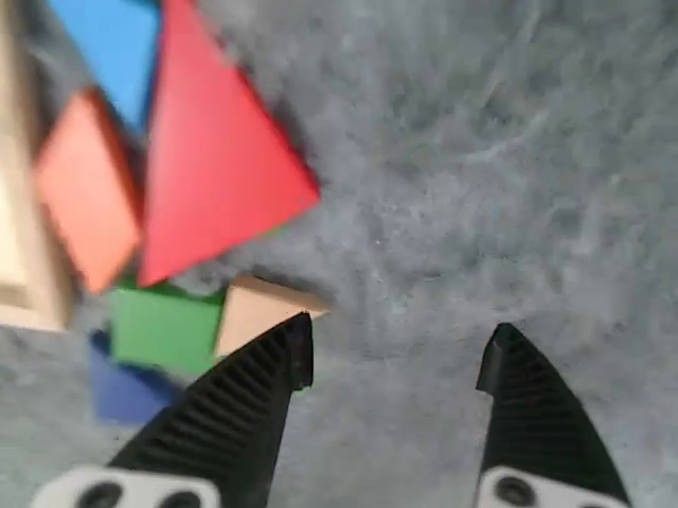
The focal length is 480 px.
**Question:** To centre the green square by trimming the frame, which side should I trim, left or right?
Options: left | right
**Answer:** right

**Question:** If the screen darkens row by row starting at the bottom, which of the green square or the red triangle at (227, 177) goes dark first?
Options: the green square | the red triangle
**Answer:** the green square

